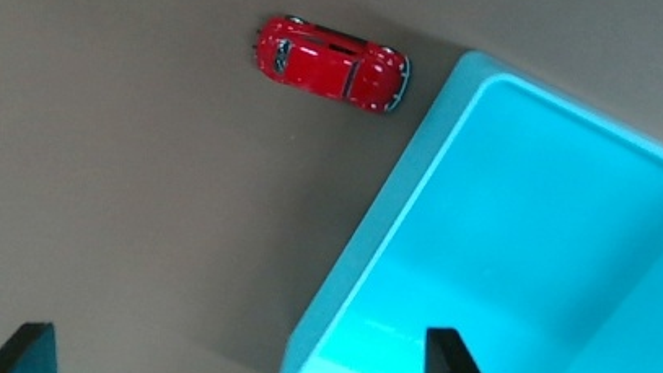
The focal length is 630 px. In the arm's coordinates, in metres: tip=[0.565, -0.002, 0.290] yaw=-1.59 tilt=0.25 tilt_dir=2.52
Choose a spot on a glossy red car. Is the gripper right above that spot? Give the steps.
Glossy red car: pixel (333, 64)
Going straight down, the gripper lands at: (320, 88)
Gap right in the picture ≈ 0.008 m
Gap up in the picture ≈ 0.015 m
Picture right, in the arm's axes = (cos(yaw), sin(yaw)) = (cos(-1.59), sin(-1.59)) = (-0.019, -1.000)
Picture up, in the arm's axes = (-sin(yaw), cos(yaw)) = (1.000, -0.019)
Move = gap right × picture right + gap up × picture up = 0.008 × (-0.019, -1.000) + 0.015 × (1.000, -0.019) = (0.015, -0.008) m
Target = tip + move = (0.565, -0.002) + (0.015, -0.008) = (0.580, -0.010) m
Distance to move = √(0.015² + (-0.008)²) = 0.017 m
Lined up (within 0.02 m)? 0.017 < 0.02, so yes
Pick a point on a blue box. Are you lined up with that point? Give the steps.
Blue box: pixel (603, 272)
Going straight down, the gripper lands at: (320, 88)
Gap right in the picture ≈ 0.203 m
Gap up in the picture ≈ -0.147 m
Picture right, in the arm's axes = (cos(yaw), sin(yaw)) = (cos(-1.59), sin(-1.59)) = (-0.019, -1.000)
Picture up, in the arm's axes = (-sin(yaw), cos(yaw)) = (1.000, -0.019)
Move = gap right × picture right + gap up × picture up = 0.203 × (-0.019, -1.000) + (-0.147) × (1.000, -0.019) = (-0.151, -0.200) m
Target = tip + move = (0.565, -0.002) + (-0.151, -0.200) = (0.414, -0.202) m
Distance to move = √((-0.151)² + (-0.200)²) = 0.251 m
Lined up (within 0.02 m)? 0.251 ≥ 0.02, so no
